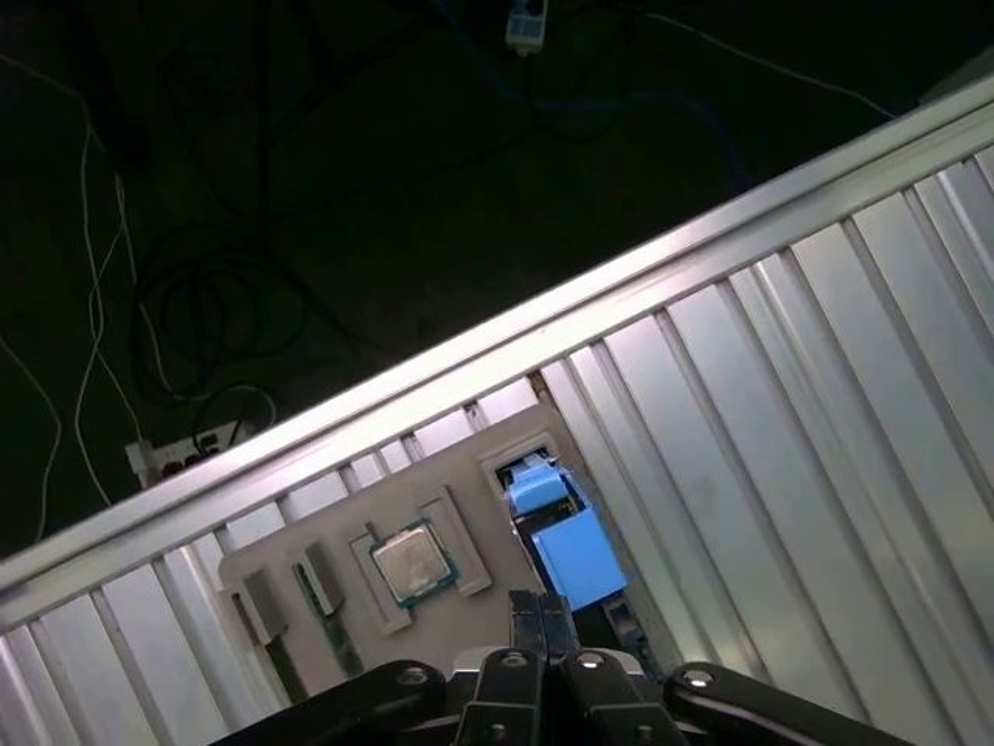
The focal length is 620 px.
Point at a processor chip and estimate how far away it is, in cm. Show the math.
Position in the image: (412, 563)
Edges: (396, 533), (429, 593)
Size in the image = sqrt((429 - 396)^2 + (593 - 533)^2) = 68 px
Real size ≈ 3.7 cm
Distance = focal length * real size / size in the image = 620 * 3.7 / 68 = 33.7 cm
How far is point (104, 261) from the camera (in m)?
1.202
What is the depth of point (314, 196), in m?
1.190
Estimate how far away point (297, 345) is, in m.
1.187
